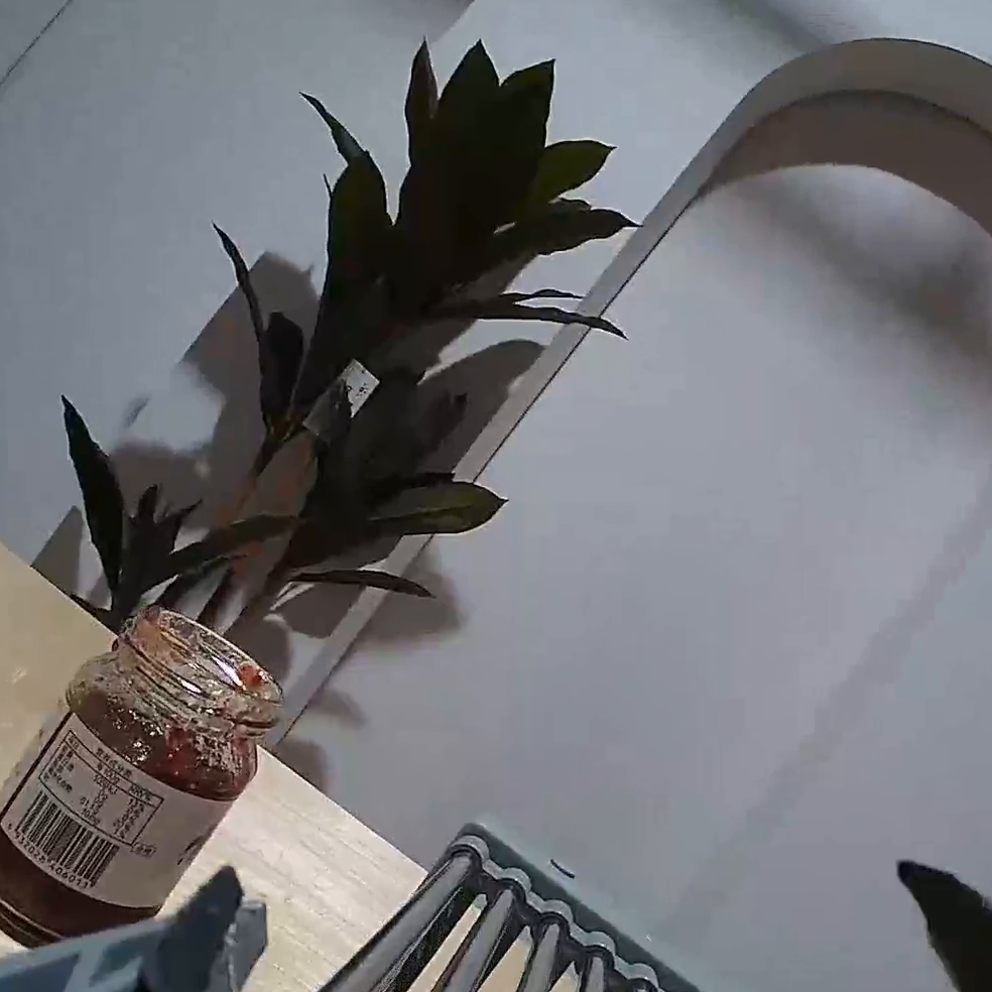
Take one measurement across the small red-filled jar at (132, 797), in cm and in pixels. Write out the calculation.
Physical span ≈ 5.4 cm
Opposite edges: (40, 731), (200, 846)
Span in pixels = √((200 − 40)² + (846 − 731)²) = 197 px
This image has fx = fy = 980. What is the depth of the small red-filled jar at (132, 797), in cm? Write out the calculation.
Depth = focal length × physical span ÷ span in pixels = 980 × 5.4 ÷ 197 = 26.9 cm
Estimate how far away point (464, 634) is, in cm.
184.0
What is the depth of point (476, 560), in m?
1.842
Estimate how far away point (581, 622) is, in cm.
184.4
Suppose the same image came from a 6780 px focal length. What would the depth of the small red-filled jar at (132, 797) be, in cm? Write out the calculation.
Depth = focal length × physical span ÷ span in pixels = 6780 × 5.4 ÷ 197 = 185.8 cm
